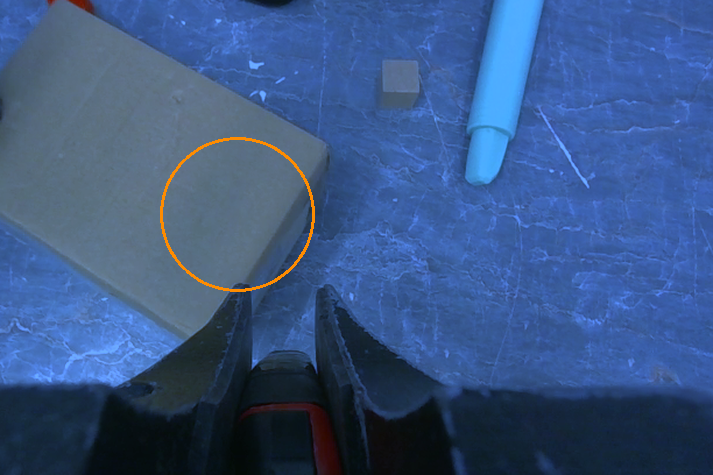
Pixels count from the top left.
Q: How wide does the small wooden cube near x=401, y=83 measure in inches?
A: 1.1
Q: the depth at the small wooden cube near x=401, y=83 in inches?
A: 13.5
